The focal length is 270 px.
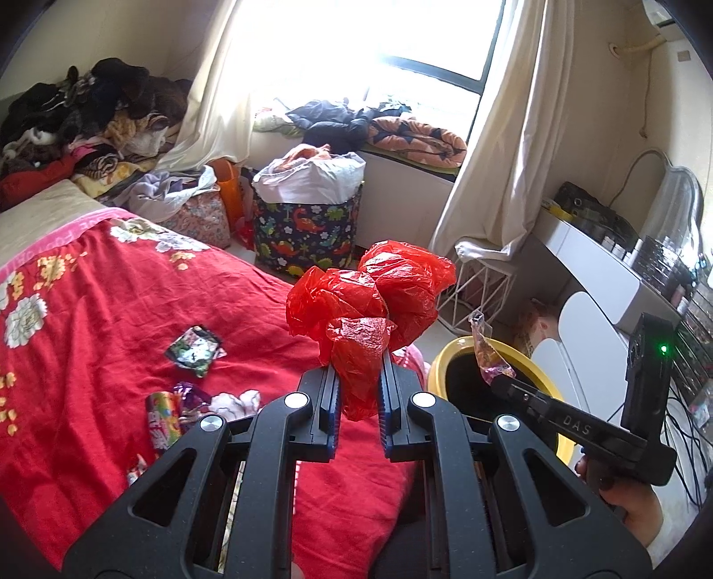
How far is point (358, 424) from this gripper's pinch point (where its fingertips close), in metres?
0.177

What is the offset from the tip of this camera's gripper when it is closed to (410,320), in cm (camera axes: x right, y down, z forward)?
(2.6, -1.7, -0.1)

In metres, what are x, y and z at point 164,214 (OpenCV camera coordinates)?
(-0.866, -0.310, 0.989)

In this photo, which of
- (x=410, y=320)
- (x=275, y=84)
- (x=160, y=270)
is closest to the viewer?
(x=410, y=320)

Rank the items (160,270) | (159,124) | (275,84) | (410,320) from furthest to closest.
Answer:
(275,84), (159,124), (160,270), (410,320)

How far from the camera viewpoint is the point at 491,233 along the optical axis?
122.0 centimetres

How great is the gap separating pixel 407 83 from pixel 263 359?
7.173ft

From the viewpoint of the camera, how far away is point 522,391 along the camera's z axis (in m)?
0.172

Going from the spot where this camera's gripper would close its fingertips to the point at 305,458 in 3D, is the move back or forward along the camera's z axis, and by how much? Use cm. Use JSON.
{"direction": "back", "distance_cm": 6.4}

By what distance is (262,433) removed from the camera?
6.2cm

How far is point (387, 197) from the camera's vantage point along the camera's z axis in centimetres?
143.9

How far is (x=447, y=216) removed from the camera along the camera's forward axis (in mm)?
1229

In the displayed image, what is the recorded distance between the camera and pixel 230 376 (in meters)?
0.271

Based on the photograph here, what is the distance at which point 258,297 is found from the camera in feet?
1.238

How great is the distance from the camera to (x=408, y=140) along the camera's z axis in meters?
1.288

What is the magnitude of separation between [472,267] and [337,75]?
176.2 cm

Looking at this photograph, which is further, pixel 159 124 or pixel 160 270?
pixel 159 124

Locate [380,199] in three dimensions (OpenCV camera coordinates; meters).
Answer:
(0.133, -0.459, 1.452)

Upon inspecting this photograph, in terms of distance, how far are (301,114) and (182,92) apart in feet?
2.907

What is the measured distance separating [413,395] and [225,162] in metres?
1.639

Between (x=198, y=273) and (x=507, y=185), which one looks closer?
(x=198, y=273)

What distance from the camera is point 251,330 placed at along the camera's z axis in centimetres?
33.2

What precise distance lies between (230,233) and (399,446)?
164.3cm

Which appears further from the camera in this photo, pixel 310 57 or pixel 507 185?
pixel 310 57

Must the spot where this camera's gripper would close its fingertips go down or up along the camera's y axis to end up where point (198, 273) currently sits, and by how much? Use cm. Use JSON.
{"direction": "up", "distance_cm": 5.0}

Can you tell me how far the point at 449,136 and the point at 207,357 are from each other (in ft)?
4.733

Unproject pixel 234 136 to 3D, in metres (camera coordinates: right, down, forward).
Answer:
(-0.745, -0.901, 1.382)
